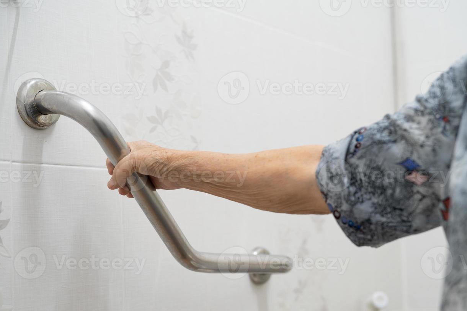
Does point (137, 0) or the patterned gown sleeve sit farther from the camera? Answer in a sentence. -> Point (137, 0) is the farther one.
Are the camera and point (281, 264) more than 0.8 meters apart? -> yes
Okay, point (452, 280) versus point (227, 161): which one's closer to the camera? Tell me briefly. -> Should be point (452, 280).
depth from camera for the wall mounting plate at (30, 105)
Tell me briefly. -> Somewhere near 1.171 meters.
